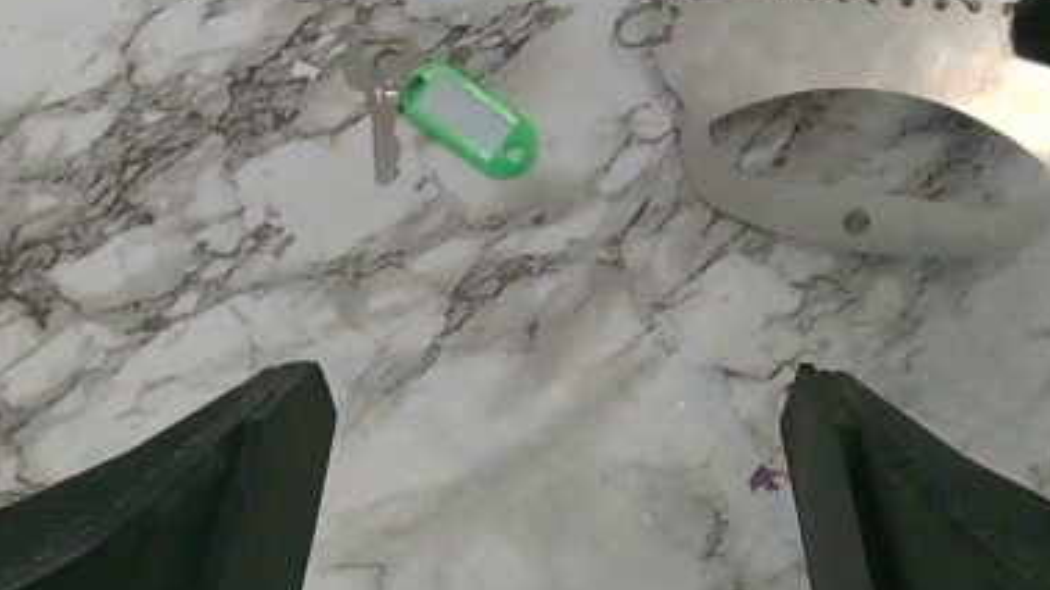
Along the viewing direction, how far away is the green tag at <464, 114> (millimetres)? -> 352 mm.
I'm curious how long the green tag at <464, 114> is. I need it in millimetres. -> 48 mm.
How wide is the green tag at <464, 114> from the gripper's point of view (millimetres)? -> 22 mm.
